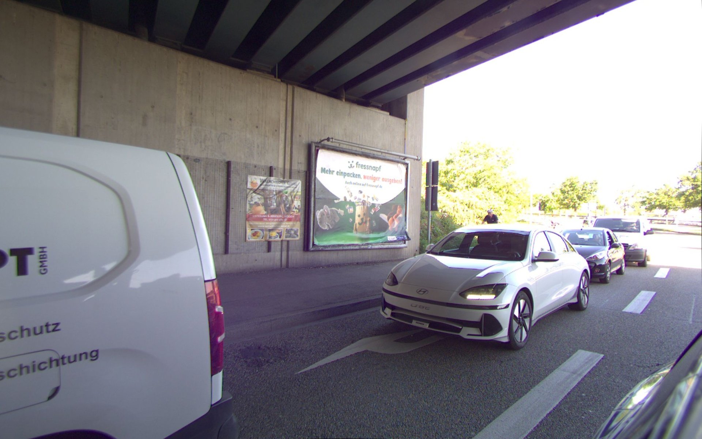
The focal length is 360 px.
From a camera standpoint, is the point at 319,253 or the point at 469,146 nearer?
the point at 319,253

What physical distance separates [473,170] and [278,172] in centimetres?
5331

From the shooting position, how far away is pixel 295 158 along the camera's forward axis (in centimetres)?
921

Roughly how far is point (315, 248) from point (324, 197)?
4.34 ft

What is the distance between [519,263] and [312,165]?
5957 millimetres

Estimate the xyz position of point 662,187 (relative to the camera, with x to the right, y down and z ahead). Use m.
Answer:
(49.95, -4.31, 57.38)

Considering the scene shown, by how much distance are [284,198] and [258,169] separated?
0.93 metres

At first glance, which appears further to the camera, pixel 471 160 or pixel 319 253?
pixel 471 160

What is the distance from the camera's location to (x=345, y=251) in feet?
33.7

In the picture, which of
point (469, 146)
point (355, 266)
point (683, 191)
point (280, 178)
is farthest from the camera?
point (469, 146)

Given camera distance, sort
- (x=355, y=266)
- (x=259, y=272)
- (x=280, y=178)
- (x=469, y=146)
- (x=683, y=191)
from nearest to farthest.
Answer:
(x=259, y=272)
(x=280, y=178)
(x=355, y=266)
(x=683, y=191)
(x=469, y=146)

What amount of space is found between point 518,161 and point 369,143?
199 feet

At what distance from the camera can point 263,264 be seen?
8.68 meters

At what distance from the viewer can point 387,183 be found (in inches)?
443

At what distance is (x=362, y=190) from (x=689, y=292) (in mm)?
7823

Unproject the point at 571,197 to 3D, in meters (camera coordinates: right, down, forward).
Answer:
(32.47, -2.47, 52.35)

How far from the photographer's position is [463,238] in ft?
19.3

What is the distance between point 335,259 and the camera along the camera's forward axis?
1008 centimetres

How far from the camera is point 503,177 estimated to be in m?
59.0

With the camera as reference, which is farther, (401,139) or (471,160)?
(471,160)

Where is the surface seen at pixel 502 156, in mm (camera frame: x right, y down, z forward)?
(26660, -9762, 62029)

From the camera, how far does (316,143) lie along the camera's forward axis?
940cm

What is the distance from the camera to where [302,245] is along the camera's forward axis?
937cm
